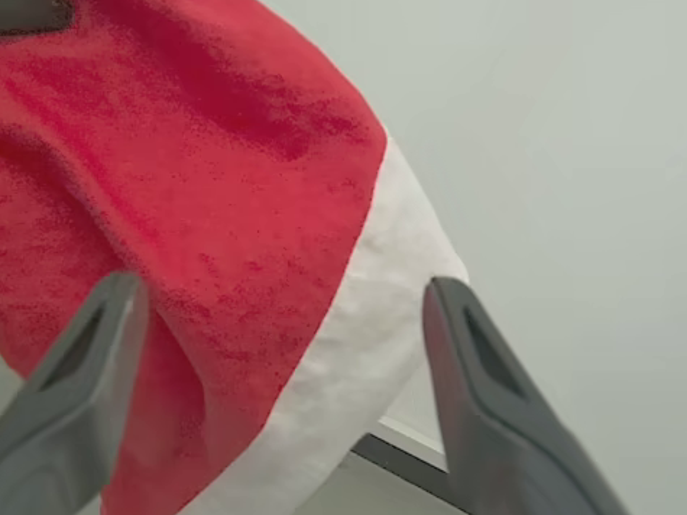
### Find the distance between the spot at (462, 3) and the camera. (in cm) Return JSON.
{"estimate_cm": 69.5}

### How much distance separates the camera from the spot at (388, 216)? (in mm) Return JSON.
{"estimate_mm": 163}

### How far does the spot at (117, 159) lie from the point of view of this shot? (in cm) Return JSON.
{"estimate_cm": 16.3}

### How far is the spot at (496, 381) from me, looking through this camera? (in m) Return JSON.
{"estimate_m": 0.091}

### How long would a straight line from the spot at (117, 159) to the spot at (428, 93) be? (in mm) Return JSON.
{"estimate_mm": 613}

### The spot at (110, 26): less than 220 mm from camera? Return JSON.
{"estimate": true}

